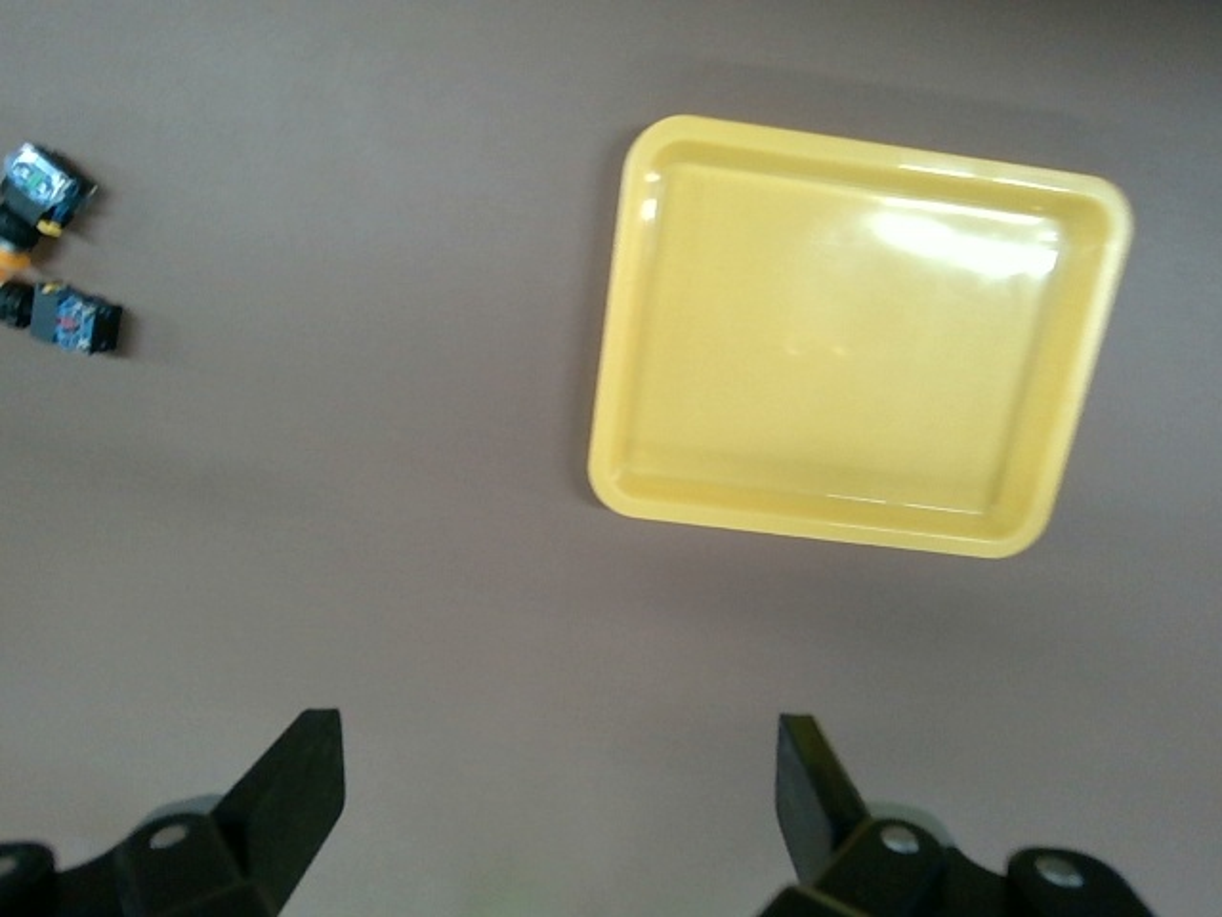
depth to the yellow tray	18.5 in
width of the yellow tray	13.3 in
